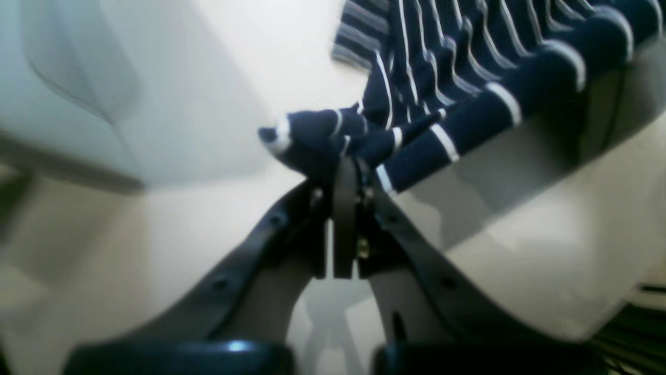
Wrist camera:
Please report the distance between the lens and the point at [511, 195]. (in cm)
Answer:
28.4 cm
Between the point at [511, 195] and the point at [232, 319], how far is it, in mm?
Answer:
302 mm
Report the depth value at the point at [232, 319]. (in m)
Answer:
0.055 m
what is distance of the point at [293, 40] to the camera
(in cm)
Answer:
32.3 cm
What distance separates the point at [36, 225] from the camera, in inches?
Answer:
12.8 in
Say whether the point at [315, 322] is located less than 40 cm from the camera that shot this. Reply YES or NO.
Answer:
YES
